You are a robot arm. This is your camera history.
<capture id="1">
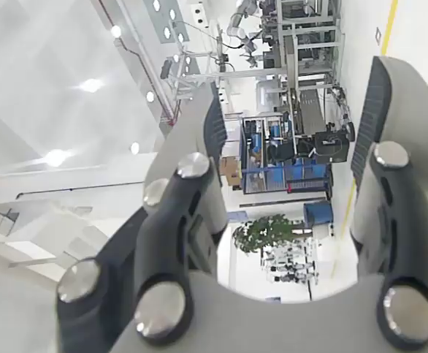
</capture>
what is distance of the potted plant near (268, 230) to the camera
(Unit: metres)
6.16m
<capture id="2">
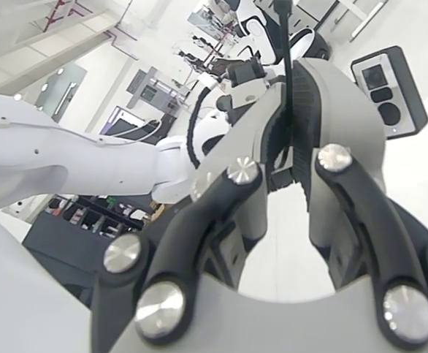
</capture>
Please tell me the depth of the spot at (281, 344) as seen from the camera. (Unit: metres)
0.06m
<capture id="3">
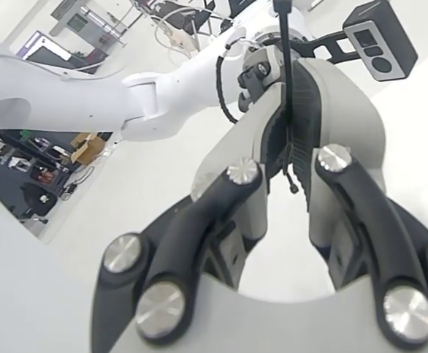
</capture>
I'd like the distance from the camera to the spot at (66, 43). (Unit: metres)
6.02m
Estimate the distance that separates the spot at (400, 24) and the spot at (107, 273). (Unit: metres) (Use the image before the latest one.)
2.48m
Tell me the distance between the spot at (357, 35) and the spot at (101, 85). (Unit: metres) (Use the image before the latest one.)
5.69m
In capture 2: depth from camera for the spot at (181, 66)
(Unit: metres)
6.72m
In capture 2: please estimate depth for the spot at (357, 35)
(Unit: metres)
2.41m
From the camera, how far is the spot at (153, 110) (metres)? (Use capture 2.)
6.56m
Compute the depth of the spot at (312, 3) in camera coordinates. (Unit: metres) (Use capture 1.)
3.55m
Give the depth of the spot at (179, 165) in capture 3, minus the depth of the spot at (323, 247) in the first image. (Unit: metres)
-3.36m
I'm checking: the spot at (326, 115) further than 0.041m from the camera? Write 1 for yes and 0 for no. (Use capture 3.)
1
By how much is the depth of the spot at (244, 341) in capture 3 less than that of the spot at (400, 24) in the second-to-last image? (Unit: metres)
1.83m
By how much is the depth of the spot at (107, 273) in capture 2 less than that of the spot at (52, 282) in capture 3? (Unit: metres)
0.28m
